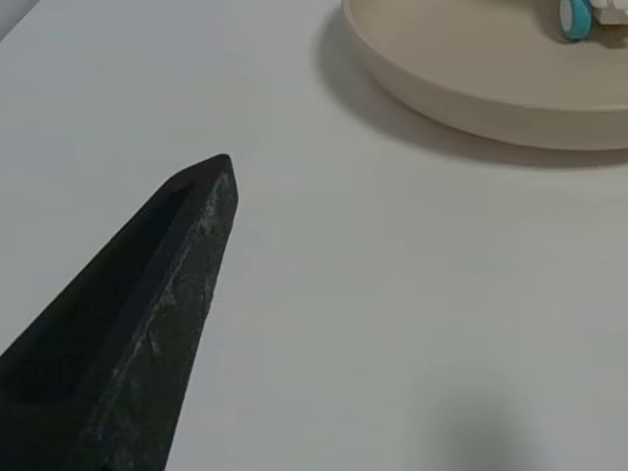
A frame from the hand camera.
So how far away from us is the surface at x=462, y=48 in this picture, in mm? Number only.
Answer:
350
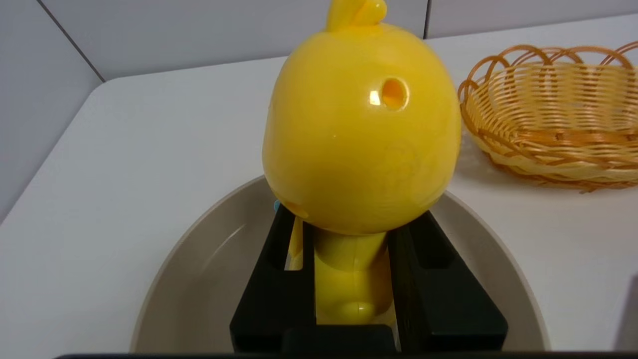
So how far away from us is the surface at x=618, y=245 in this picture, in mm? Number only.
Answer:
203
